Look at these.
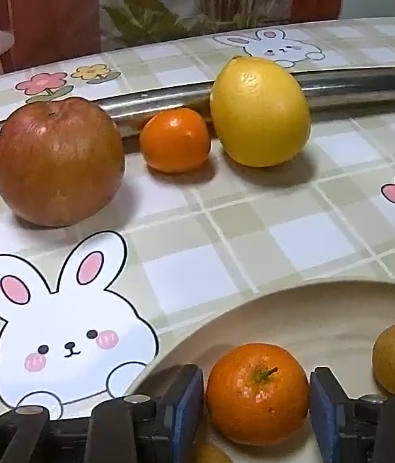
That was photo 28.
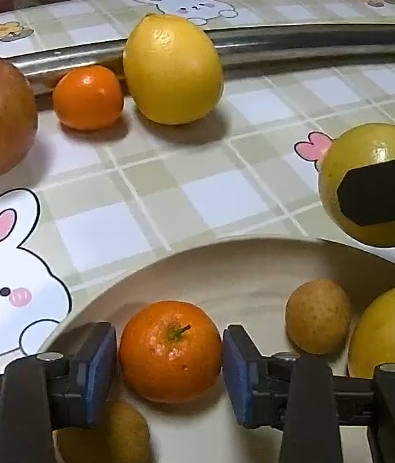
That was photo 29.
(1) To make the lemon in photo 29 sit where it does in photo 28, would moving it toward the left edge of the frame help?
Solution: No
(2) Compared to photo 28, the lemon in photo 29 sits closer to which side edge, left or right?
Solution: Left
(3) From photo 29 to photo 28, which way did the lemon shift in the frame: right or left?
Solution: Right
